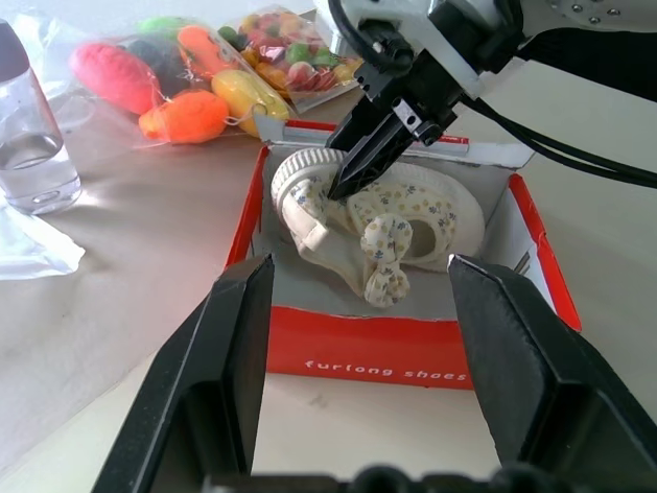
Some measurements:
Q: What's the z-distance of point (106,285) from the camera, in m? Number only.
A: 0.283
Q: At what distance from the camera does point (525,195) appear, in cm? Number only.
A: 27.2
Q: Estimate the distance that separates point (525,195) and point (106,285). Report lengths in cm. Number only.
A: 29.2
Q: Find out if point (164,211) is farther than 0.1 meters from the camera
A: yep
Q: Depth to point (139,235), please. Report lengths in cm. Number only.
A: 31.3
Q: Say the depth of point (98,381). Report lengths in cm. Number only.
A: 24.3
